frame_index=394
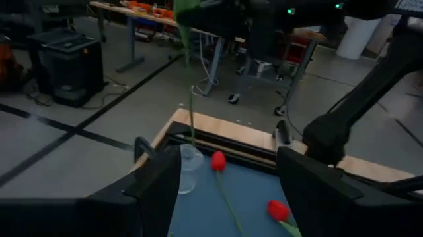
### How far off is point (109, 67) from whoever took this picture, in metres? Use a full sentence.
Point (109, 67) lies at roughly 2.89 meters from the camera.

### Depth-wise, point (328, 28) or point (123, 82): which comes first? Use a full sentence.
Depth-wise, of point (328, 28) and point (123, 82), the nearer is point (328, 28).

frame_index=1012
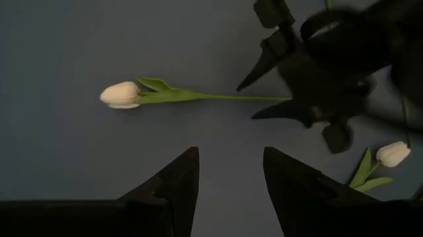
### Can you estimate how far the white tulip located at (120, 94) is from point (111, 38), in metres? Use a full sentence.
Between point (111, 38) and the white tulip located at (120, 94), the distance is 0.09 meters.

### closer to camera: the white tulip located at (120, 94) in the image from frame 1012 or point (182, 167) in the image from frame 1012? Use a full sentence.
Measured from the camera, the closer of the white tulip located at (120, 94) in the image from frame 1012 and point (182, 167) in the image from frame 1012 is point (182, 167) in the image from frame 1012.

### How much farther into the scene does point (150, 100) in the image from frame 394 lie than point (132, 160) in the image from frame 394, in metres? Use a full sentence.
Seen from the camera, point (150, 100) in the image from frame 394 lies further off than point (132, 160) in the image from frame 394 by about 0.79 meters.

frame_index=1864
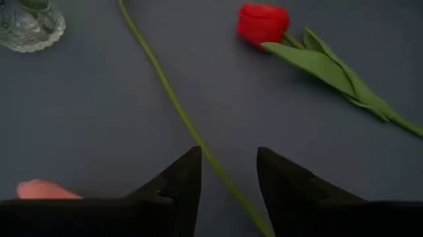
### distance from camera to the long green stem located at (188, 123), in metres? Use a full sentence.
The z-distance from the camera to the long green stem located at (188, 123) is 0.15 meters.

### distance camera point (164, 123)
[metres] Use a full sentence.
The range from the camera to point (164, 123) is 0.15 meters.

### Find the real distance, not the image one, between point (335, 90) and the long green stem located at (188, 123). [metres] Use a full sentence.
Measured point to point, point (335, 90) and the long green stem located at (188, 123) are 0.11 meters apart.

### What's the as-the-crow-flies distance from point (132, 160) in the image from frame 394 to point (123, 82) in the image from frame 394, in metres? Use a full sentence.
The real-world distance between point (132, 160) in the image from frame 394 and point (123, 82) in the image from frame 394 is approximately 1.35 meters.

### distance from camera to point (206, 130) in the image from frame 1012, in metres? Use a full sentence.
Point (206, 130) in the image from frame 1012 sits 0.31 meters from the camera.

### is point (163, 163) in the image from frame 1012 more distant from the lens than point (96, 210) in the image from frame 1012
yes

